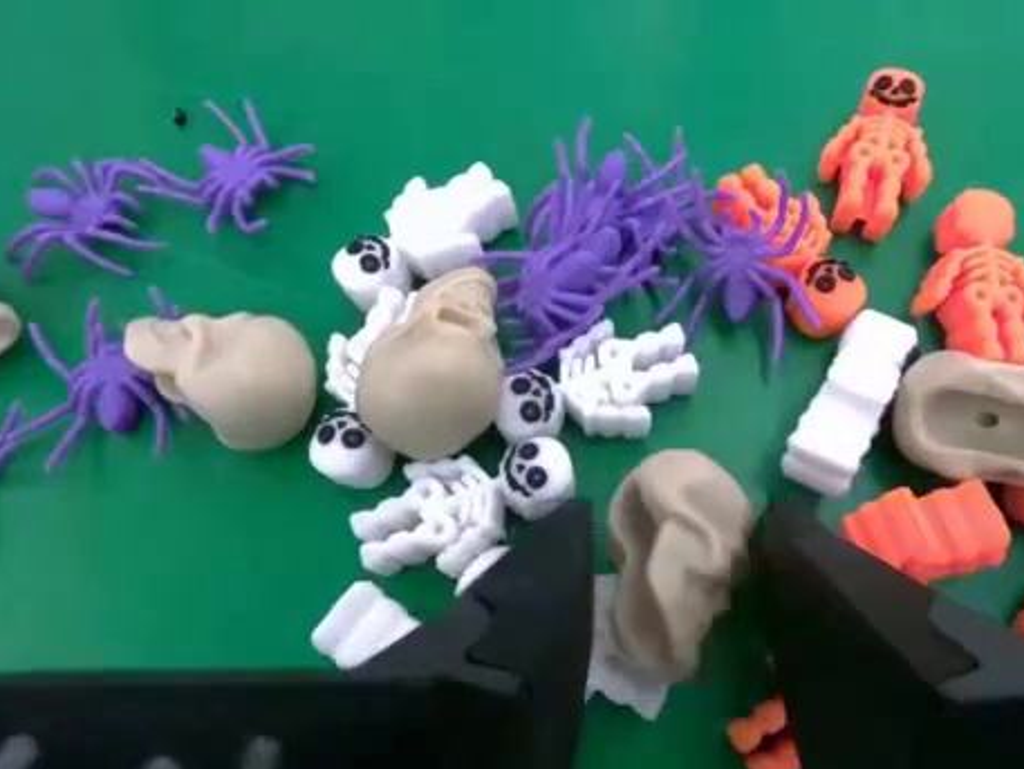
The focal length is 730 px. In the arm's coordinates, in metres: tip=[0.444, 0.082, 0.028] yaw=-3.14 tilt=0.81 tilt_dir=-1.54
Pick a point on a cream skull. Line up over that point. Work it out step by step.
Cream skull: pixel (677, 539)
Going straight down, the gripper lands at: (676, 527)
Error right in the image: about 0.000 m
Error up in the image: about -0.004 m
Image right, in the arm's axes = (cos(yaw), sin(yaw)) = (cos(-3.14), sin(-3.14)) = (-1.000, -0.002)
Image up, in the arm's axes = (-sin(yaw), cos(yaw)) = (0.002, -1.000)
Move = error right * image right + error up * image up = 0.000 * (-1.000, -0.002) + (-0.004) * (0.002, -1.000) = (0.000, 0.004) m
Goal = tip + move = (0.444, 0.082) + (0.000, 0.004) = (0.444, 0.086) m
Distance to move = sqrt(0.000^2 + 0.004^2) = 0.004 m
Lined up already (within 0.02 m)? 0.004 < 0.02, so yes
